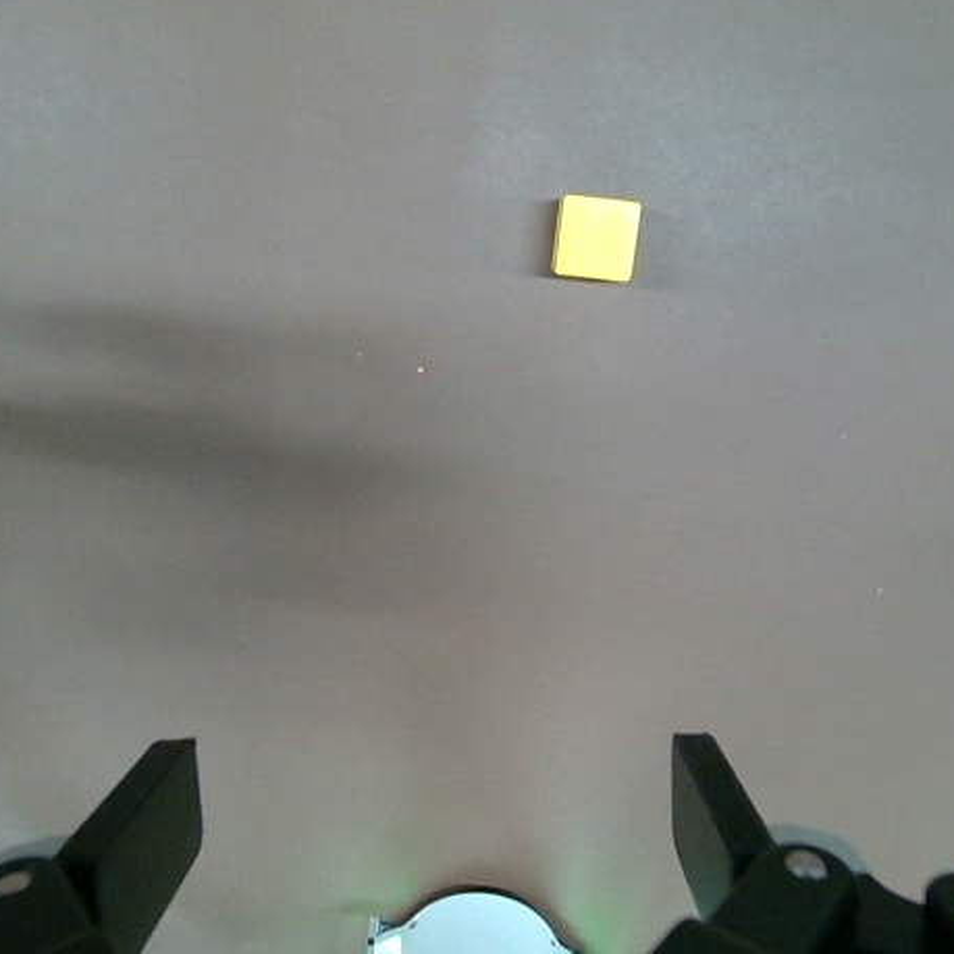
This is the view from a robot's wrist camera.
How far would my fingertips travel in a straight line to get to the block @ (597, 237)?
40.7 centimeters, roughly.
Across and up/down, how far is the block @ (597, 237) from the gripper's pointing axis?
It's 8.3 centimeters right and 15.8 centimeters up in the gripper's frame.
